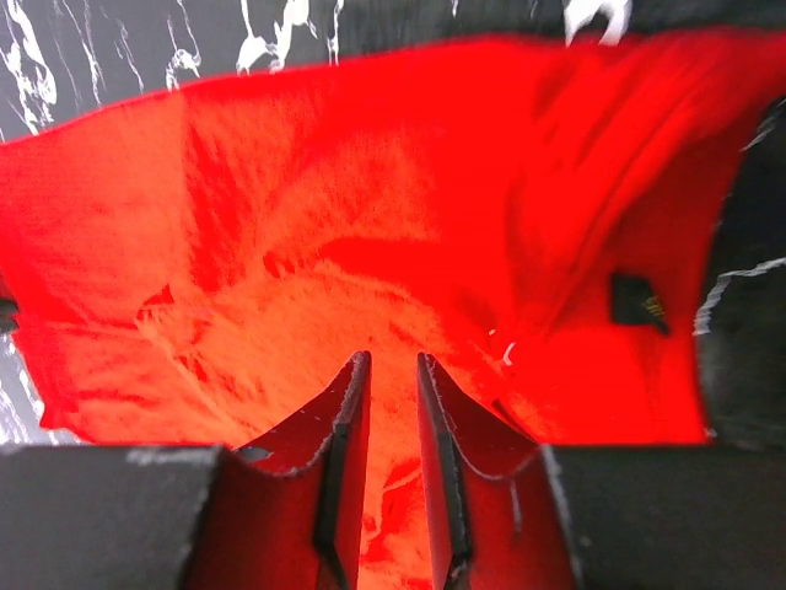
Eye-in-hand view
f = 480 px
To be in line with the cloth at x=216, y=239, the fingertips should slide 3.5 inches left.
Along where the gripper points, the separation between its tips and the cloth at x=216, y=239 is 3.8 inches.
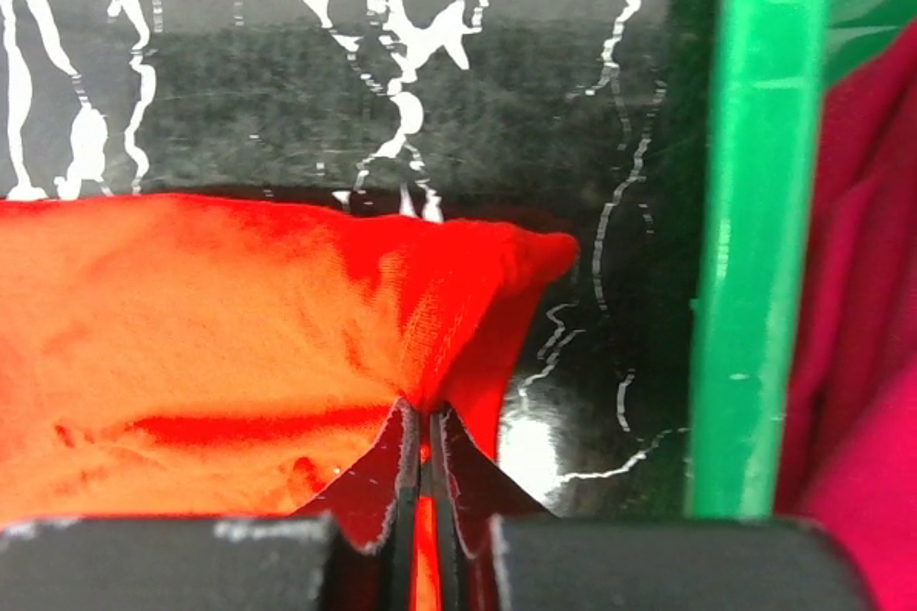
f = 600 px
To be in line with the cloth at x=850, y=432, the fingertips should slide 3.1 inches right.
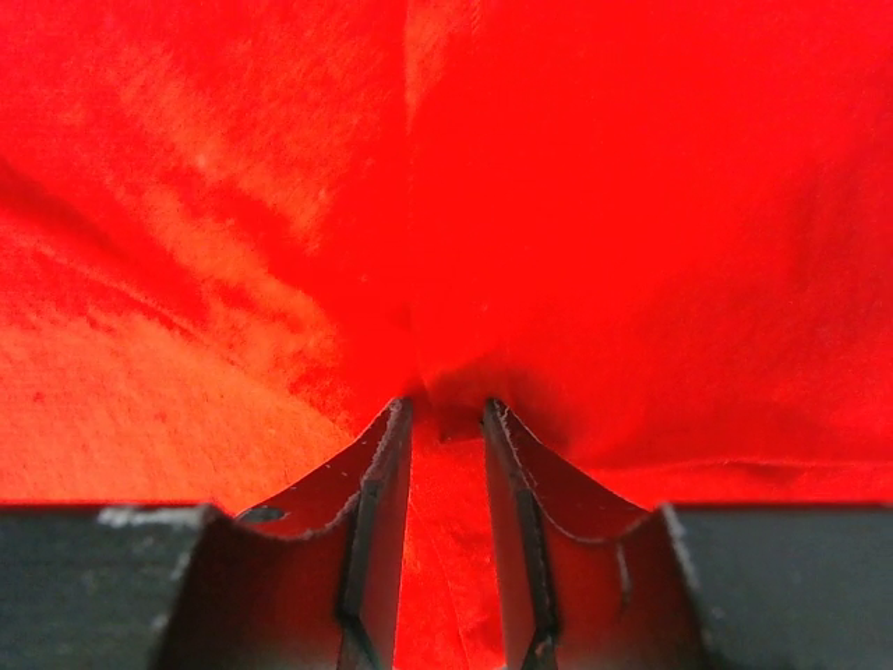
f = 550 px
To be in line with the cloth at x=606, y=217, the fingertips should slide 1.5 inches right.
